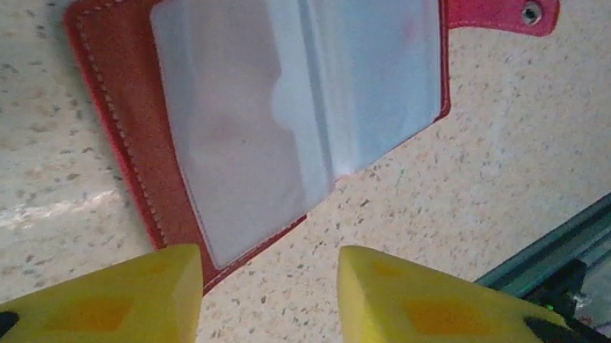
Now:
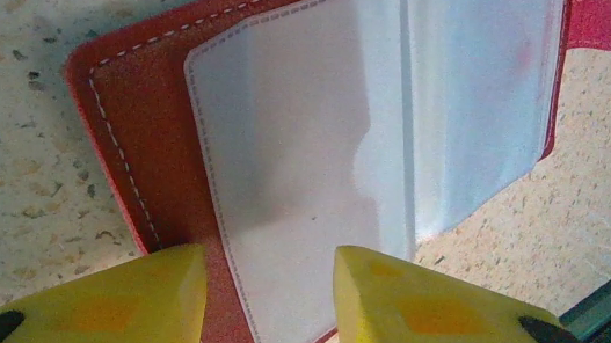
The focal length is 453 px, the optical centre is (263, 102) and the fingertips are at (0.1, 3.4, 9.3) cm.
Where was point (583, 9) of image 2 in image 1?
out of view
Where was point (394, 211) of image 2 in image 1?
[310, 144]
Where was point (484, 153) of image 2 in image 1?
[384, 106]
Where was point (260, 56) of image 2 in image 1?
[195, 17]
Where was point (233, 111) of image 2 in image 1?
[178, 56]
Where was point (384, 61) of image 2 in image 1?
[288, 26]
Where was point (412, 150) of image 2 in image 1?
[321, 96]
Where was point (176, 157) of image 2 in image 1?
[143, 87]
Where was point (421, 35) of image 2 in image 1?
[318, 8]
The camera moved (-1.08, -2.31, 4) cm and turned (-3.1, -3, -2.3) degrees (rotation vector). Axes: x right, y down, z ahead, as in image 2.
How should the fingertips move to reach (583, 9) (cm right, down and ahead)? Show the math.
Same point in image 1: out of view, so can't triangulate
Depth by eye ≈ 15.7 cm
Right of the camera ≈ 11.3 cm
Down from the camera ≈ -3.3 cm
From the fingertips = (right, down, depth) - fingertips = (11.3, -3.3, 15.7) - (0.1, 3.4, 9.3) = (11.2, -6.7, 6.4) cm
Would closing now pinch that exact spot? no
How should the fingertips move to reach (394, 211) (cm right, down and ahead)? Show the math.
Same point in image 1: (310, 144)
Lens distortion: small
With the camera's turn undone = (310, 144) rotated by (3.1, 3, 2.3) degrees = (333, 122)
Disparity in y = 122 - 211 = -89 px
Pixels from centre = 122 - 102 = 20 px
Depth = (focal length × move down - pixels from centre × move ahead) / disparity = (453 × (-2.31) - 20 × 4) / (-89) = (-1046.43 - 80) / (-89) = -1126.43 / (-89) = 12.7 cm
Right of the camera = (x - centre x) × depth / focal length = (394 - 263) × 12.7 / 453 = 3.7 cm
Down from the camera = (y - centre y) × depth / focal length = (211 - 102) × 12.7 / 453 = 3.1 cm
From the fingertips = (right, down, depth) - fingertips = (3.7, 3.1, 12.7) - (0.1, 3.4, 9.3) = (3.6, -0.3, 3.4) cm
Would closing now pinch that exact spot? no
